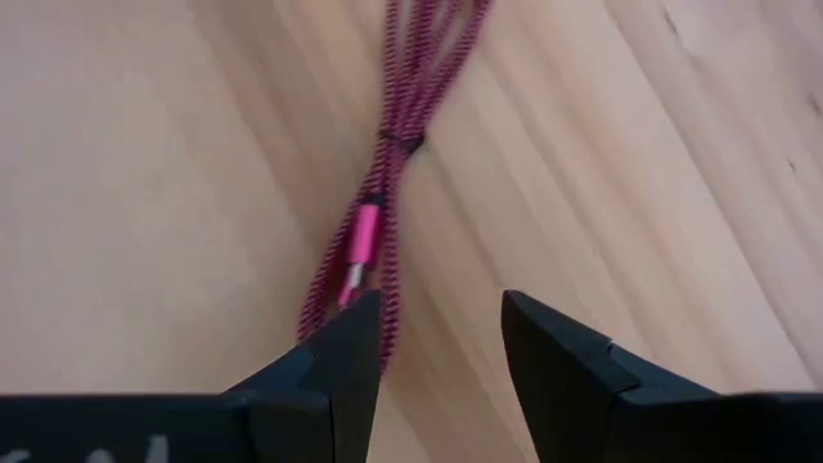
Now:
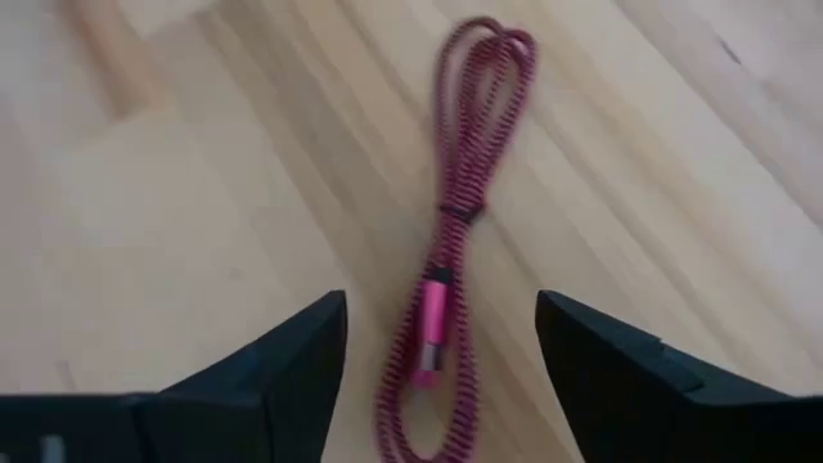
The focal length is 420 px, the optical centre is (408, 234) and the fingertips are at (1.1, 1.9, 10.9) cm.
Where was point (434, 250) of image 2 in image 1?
[370, 174]
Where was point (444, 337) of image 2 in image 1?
[372, 260]
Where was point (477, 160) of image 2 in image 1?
[423, 90]
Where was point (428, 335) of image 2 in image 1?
[357, 254]
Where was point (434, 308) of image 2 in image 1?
[364, 230]
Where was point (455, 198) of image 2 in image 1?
[397, 127]
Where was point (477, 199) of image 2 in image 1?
[419, 131]
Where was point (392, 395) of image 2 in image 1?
[317, 303]
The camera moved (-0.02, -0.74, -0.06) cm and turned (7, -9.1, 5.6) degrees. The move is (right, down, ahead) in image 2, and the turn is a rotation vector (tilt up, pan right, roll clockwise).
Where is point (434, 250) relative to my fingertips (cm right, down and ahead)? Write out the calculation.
Match in image 1: (370, 174)
Lens distortion: small
Without the rotation = (370, 174) rotated by (-7, 9.1, -5.6) degrees = (434, 227)
Disparity in y = 227 - 250 = -23 px
Pixels from centre = 227 - 234 = -7 px
Depth = (focal length * move down - pixels from centre * move ahead) / disparity = (420 * (-0.74) - (-7) * (-0.06)) / (-23) = (-310.8 - 0.42) / (-23) = -311.22 / (-23) = 13.5 cm
Right of the camera = (x - centre x) * depth / focal length = (434 - 408) * 13.5 / 420 = 0.8 cm
Down from the camera = (y - centre y) * depth / focal length = (250 - 234) * 13.5 / 420 = 0.5 cm
Offset = (right, down, depth) - fingertips = (0.8, 0.5, 13.5) - (1.1, 1.9, 10.9) = (-0.3, -1.4, 2.6) cm
Between the fingers? no
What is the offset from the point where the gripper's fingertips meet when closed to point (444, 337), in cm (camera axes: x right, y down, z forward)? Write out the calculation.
Match in image 1: (372, 260)
Lens distortion: small
Without the rotation = (372, 260) rotated by (-7, 9.1, -5.6) degrees = (444, 312)
Disparity in y = 312 - 337 = -25 px
Pixels from centre = 312 - 234 = 78 px
Depth = (focal length * move down - pixels from centre * move ahead) / disparity = (420 * (-0.74) - 78 * (-0.06)) / (-25) = (-310.8 - (-4.68)) / (-25) = -306.12 / (-25) = 12.2 cm
Right of the camera = (x - centre x) * depth / focal length = (444 - 408) * 12.2 / 420 = 1.0 cm
Down from the camera = (y - centre y) * depth / focal length = (337 - 234) * 12.2 / 420 = 3.0 cm
Offset = (right, down, depth) - fingertips = (1.0, 3.0, 12.2) - (1.1, 1.9, 10.9) = (-0.1, 1.1, 1.3) cm
Between the fingers? maybe
